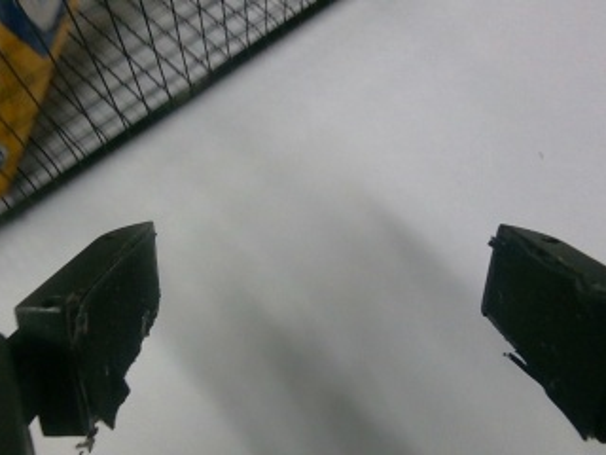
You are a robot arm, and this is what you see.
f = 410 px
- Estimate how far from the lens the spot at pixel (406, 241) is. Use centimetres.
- 19.0 cm
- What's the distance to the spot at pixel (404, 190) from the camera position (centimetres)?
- 20.1 cm
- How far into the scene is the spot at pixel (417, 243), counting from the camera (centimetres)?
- 19.0 cm
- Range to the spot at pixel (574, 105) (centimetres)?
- 23.4 cm
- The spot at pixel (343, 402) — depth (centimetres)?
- 16.0 cm
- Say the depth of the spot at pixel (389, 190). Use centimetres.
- 20.0 cm
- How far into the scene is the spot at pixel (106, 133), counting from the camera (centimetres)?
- 19.5 cm
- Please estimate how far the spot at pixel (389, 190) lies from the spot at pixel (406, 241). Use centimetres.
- 2.7 cm
